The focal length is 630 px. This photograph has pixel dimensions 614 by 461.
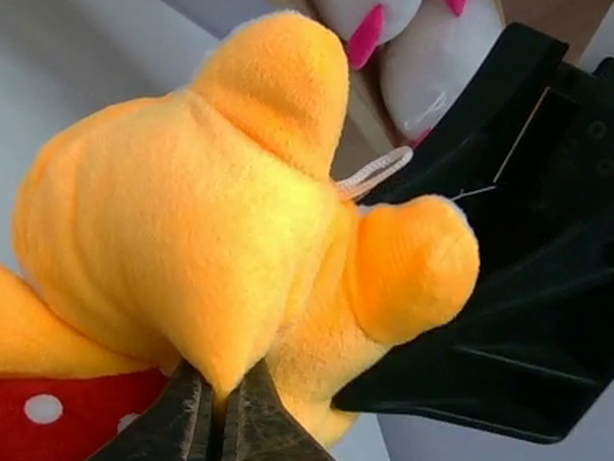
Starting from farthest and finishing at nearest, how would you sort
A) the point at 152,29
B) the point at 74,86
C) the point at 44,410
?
the point at 152,29 > the point at 74,86 > the point at 44,410

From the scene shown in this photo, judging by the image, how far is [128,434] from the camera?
8.9 cm

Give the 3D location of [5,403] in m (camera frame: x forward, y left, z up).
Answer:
(0.123, 0.063, -0.036)

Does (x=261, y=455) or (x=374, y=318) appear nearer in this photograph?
(x=261, y=455)

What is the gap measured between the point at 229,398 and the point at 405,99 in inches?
15.29

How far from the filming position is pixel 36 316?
13.5 centimetres

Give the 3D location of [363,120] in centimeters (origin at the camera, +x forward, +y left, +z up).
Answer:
(47.5, -4.0, 7.9)

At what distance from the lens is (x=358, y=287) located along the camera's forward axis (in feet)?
0.494

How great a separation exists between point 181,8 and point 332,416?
70.6 cm

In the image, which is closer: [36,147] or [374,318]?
[374,318]

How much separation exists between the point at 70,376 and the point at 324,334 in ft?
0.195

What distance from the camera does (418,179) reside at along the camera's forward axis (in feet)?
0.659

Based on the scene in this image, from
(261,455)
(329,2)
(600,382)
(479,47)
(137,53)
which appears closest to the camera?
(261,455)

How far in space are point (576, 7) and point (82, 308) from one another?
53.3 cm

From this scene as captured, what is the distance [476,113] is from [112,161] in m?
0.120

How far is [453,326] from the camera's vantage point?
17.4cm

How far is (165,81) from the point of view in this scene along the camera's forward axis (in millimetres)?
678

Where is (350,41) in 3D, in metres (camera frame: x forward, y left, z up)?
(0.412, -0.026, 0.118)

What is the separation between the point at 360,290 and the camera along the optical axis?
0.494ft

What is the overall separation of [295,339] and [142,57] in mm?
574

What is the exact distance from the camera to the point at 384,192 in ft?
0.665

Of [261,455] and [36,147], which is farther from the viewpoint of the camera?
[36,147]

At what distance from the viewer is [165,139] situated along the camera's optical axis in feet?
0.441
